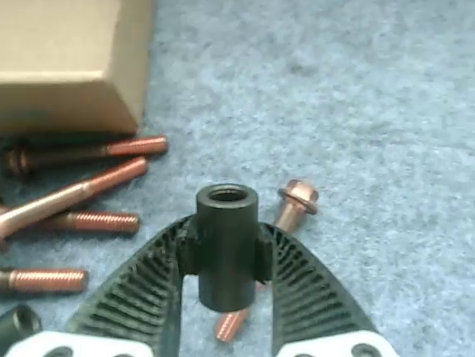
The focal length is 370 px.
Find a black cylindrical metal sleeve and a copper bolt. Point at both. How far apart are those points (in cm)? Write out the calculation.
Black cylindrical metal sleeve: at (227, 223), depth ≈ 10.9 cm
Copper bolt: at (36, 279), depth ≈ 16.1 cm
Gap in the image plane ≈ 9.1 cm
Depth gap = 16.1 - 10.9 = 5.2 cm
Total distance = √(gap in the image plane² + depth gap²) = √(9.1² + 5.2²) = 10.5 cm
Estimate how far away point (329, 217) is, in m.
0.179
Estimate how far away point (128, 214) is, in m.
0.173
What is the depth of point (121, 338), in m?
0.078
